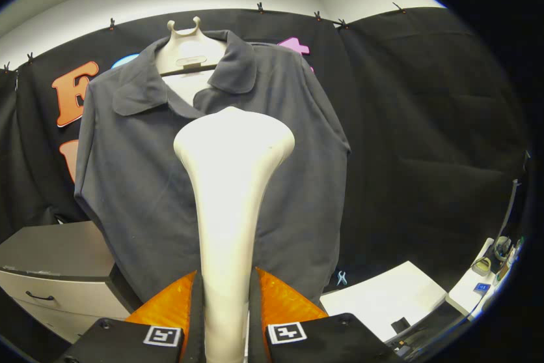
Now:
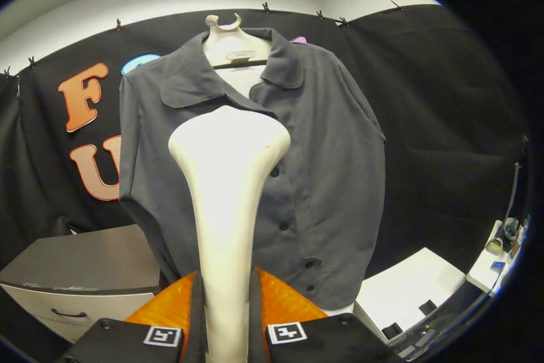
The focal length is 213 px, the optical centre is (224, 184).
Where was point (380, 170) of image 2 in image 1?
[340, 182]
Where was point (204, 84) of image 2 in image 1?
[149, 92]
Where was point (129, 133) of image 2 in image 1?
[84, 138]
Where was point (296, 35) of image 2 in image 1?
[288, 36]
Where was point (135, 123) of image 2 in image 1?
[91, 129]
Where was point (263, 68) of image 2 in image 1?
[211, 72]
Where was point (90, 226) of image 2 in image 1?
[76, 217]
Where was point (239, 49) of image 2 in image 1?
[190, 54]
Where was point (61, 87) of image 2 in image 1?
[55, 84]
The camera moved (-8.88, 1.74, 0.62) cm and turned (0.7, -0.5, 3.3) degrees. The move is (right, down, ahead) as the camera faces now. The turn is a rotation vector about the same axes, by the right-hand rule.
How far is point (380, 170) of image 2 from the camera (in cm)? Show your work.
Match in image 1: (340, 182)
Lens distortion: too large to triangulate
Depth ≈ 31.6 cm
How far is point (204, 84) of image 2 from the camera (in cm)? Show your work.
Match in image 1: (149, 92)
Lens distortion: too large to triangulate
Depth ≈ 27.4 cm
